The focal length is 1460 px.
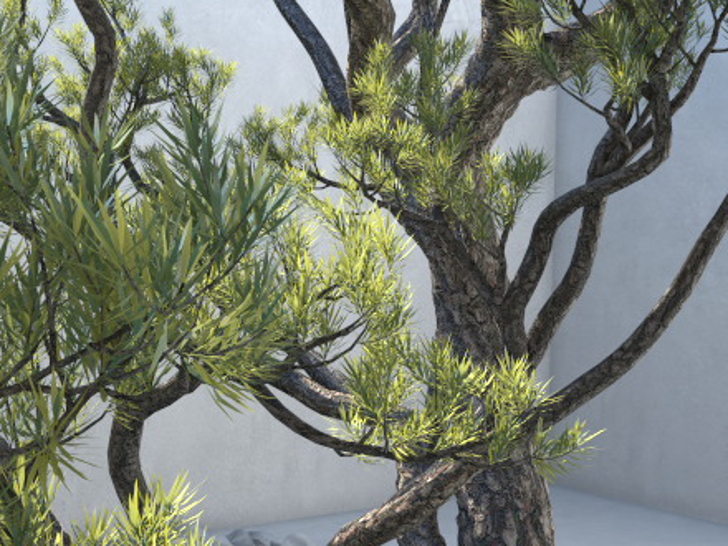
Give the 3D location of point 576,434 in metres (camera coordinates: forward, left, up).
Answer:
(1.09, -0.15, -0.12)

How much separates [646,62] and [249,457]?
13.6 feet

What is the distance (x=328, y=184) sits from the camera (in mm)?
2462

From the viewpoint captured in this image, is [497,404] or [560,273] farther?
[560,273]

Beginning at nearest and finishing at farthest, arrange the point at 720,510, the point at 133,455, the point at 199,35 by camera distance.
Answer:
the point at 133,455 → the point at 199,35 → the point at 720,510

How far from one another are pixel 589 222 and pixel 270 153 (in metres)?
0.90

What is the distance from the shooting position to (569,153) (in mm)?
6342

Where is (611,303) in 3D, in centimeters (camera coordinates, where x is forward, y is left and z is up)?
(618, -102, -13)

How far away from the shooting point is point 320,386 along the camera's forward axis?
2400 millimetres

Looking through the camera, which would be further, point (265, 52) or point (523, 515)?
point (265, 52)

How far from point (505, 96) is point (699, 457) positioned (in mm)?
4058

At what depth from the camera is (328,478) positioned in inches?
225

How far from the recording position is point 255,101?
5.41 metres

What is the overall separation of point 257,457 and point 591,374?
13.0 feet

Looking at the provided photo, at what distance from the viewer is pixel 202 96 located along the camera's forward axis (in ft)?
8.56

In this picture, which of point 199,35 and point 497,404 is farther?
point 199,35

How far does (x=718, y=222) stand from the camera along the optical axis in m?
1.57

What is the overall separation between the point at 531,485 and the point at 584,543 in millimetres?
3302

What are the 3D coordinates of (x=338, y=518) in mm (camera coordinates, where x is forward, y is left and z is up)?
(5650, 101, -947)

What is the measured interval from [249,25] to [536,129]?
1.53 m

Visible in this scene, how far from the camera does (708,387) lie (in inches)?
229

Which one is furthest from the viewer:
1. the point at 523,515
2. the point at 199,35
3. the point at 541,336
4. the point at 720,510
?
the point at 720,510

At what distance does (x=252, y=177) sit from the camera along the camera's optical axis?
50cm
